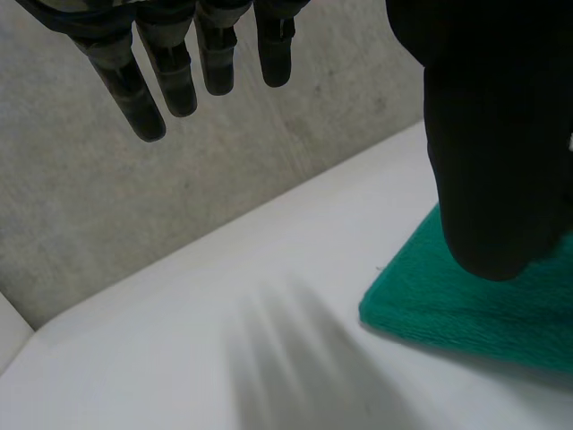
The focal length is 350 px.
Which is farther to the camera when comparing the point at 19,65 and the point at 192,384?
the point at 19,65

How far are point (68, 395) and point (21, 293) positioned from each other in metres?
0.357

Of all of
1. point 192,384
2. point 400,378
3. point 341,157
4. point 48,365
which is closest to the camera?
point 400,378

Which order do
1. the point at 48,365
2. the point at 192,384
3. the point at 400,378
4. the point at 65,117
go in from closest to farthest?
the point at 400,378, the point at 192,384, the point at 48,365, the point at 65,117

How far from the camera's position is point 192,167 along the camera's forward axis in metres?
0.645

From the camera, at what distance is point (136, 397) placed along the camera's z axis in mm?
298

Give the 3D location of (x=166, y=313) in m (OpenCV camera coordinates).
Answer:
(-0.146, 0.115, 0.424)

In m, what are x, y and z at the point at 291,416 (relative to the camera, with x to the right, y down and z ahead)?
(0.002, 0.120, 0.211)

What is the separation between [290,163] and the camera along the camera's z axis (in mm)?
696

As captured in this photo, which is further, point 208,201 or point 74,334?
point 208,201

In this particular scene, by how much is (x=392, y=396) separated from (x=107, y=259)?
1.934 ft

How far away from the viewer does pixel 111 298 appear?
0.579m

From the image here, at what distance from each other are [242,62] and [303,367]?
1.813 feet

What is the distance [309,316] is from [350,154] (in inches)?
19.43

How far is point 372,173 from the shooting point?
0.572m

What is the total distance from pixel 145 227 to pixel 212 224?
0.400 ft

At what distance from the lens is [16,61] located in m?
0.538

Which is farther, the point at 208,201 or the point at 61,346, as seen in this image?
the point at 208,201

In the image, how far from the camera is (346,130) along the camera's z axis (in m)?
0.713

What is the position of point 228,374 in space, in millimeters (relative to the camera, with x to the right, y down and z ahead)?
(-45, 121, 271)

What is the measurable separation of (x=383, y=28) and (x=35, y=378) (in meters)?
0.802

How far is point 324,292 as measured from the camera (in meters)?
0.319

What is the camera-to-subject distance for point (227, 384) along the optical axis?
0.853ft
